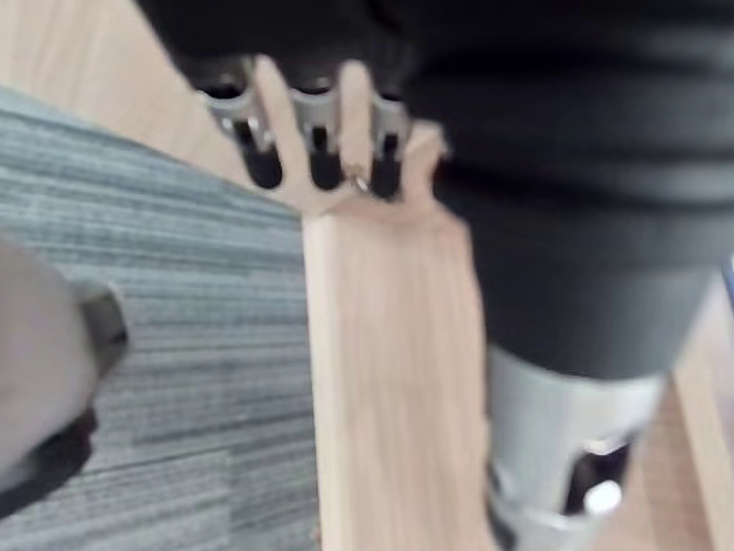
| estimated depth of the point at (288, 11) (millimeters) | 52 |
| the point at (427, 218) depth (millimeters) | 624 |
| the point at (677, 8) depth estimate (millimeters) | 33 |
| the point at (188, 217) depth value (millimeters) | 537 |
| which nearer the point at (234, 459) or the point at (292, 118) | point at (292, 118) |
